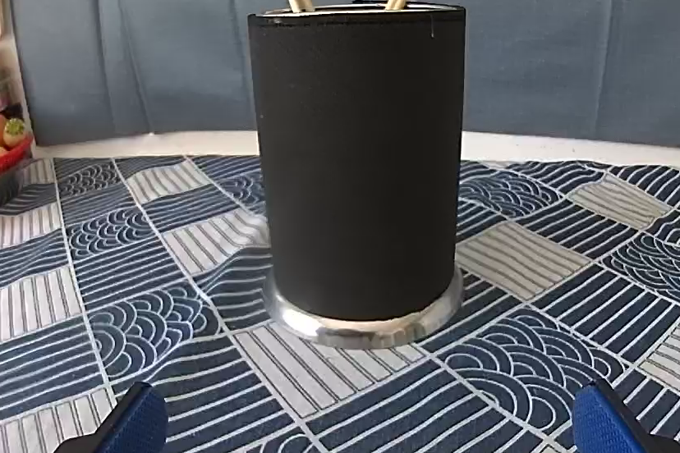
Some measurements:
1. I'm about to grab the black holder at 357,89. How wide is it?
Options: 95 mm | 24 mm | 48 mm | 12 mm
95 mm
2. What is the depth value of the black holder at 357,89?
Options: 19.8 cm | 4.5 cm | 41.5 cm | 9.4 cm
19.8 cm
